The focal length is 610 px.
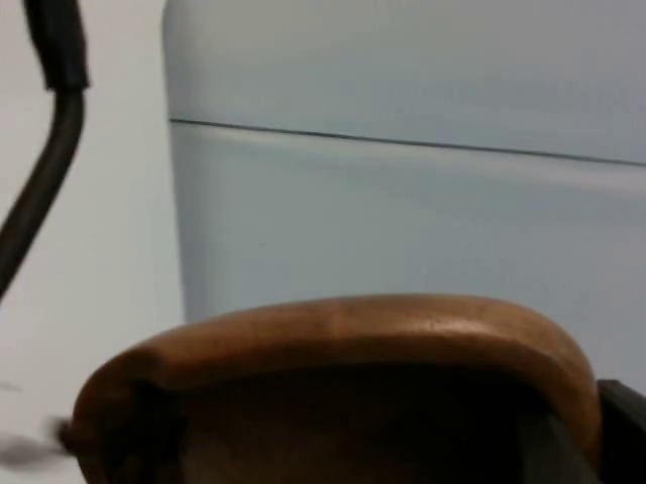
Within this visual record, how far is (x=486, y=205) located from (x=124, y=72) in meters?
0.308

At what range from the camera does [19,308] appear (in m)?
0.436

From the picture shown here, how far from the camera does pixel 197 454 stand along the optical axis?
12.5cm

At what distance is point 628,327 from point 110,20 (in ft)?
1.482

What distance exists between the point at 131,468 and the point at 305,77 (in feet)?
1.419

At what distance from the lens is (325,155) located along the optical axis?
525 millimetres

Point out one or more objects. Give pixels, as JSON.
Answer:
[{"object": "cup", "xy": [343, 342]}]

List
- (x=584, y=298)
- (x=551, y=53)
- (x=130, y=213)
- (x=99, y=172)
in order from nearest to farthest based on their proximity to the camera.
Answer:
(x=551, y=53) → (x=584, y=298) → (x=99, y=172) → (x=130, y=213)

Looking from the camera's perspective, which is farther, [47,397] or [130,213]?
[130,213]

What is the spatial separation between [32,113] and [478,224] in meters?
0.331

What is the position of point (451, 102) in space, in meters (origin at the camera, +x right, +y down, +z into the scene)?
(0.096, -0.116, 0.456)

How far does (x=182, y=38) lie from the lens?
1.832ft

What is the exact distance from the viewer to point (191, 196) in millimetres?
613

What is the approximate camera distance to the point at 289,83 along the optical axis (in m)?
0.519

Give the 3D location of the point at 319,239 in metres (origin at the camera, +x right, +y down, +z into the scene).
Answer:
(-0.002, -0.018, 0.555)

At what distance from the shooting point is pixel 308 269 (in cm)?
57.2

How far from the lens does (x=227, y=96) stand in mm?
553

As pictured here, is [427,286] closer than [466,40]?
No
